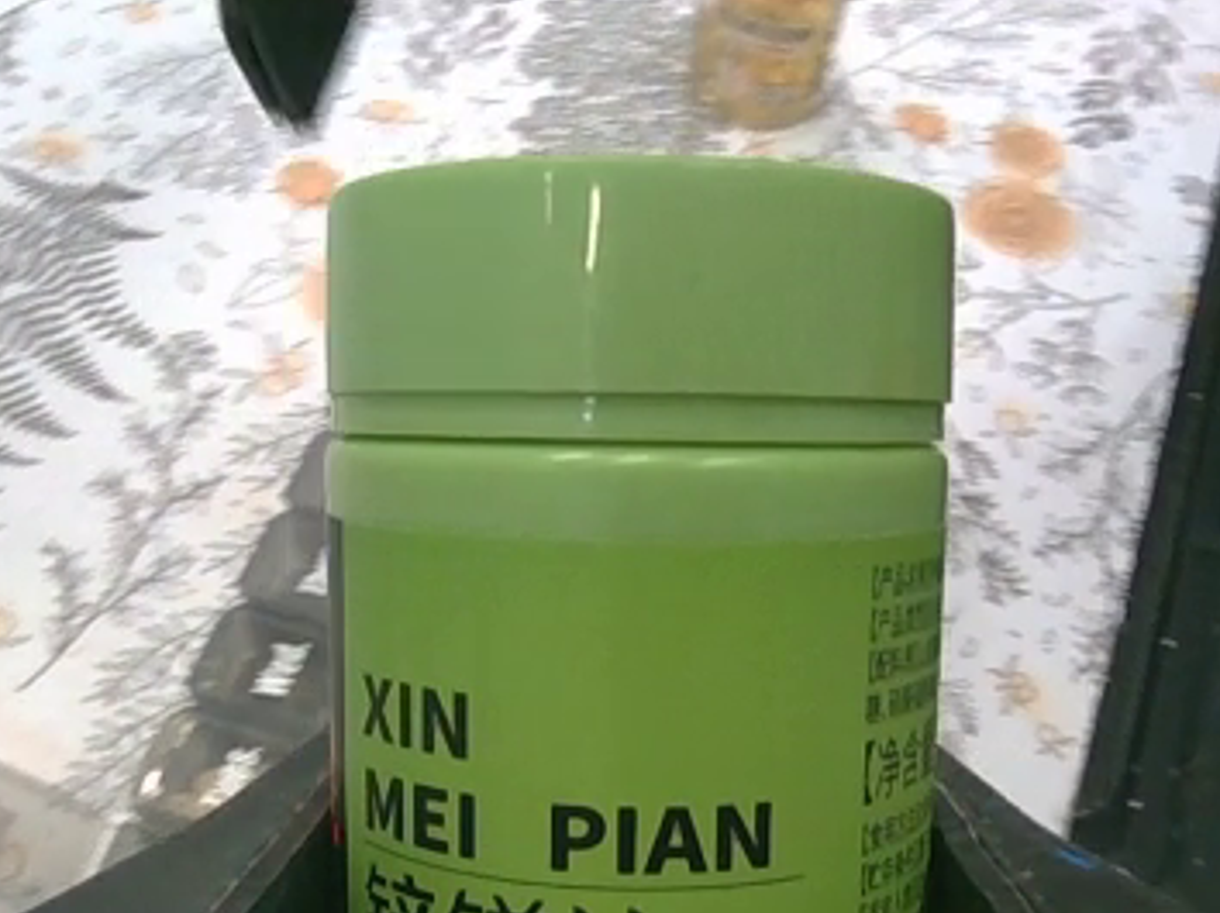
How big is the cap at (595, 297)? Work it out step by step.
Physical span: about 4.4 cm
Edge pixels: (328, 294), (948, 302)
Span in pixels = sqrt((948 - 328)^2 + (302 - 294)^2) = 620 px
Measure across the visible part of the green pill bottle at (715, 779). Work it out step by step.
Physical span: about 4.3 cm
Edge pixels: (342, 774), (931, 782)
Span in pixels = sqrt((931 - 342)^2 + (782 - 774)^2) = 589 px
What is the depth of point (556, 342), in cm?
8.5
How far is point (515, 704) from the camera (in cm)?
8.8
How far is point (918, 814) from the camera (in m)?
0.101
